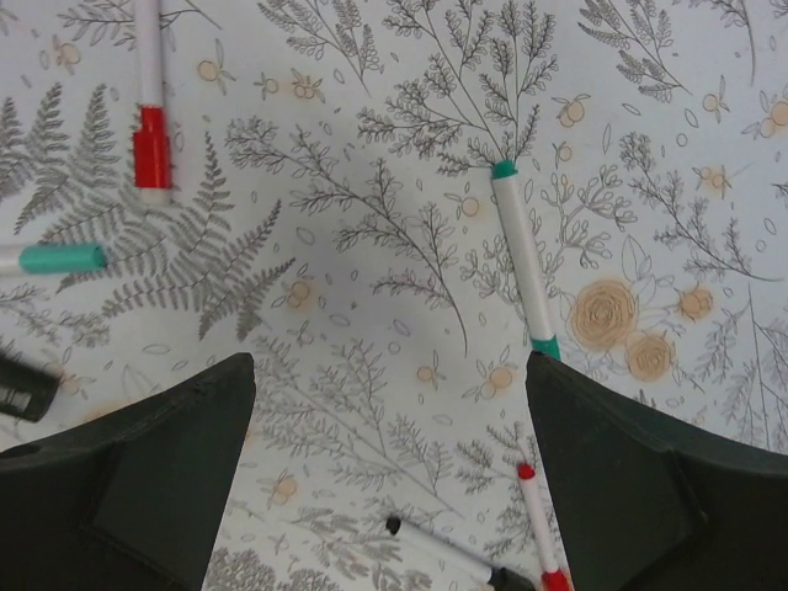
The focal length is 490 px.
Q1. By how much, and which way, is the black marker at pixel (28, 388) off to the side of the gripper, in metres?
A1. Looks like 0.167 metres to the left.

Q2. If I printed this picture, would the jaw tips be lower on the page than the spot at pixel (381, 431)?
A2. Nope.

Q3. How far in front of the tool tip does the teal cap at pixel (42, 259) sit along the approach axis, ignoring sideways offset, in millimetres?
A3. 67 millimetres more.

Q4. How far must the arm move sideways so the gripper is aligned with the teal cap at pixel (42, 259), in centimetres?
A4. For the teal cap at pixel (42, 259): 15.3 centimetres to the left.

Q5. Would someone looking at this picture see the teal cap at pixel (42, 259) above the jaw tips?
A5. Yep.

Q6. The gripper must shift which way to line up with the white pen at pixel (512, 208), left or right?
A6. My answer: right.

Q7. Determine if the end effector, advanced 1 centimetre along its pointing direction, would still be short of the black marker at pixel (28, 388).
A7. Yep.

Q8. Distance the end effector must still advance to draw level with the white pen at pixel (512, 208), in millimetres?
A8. Roughly 105 millimetres.

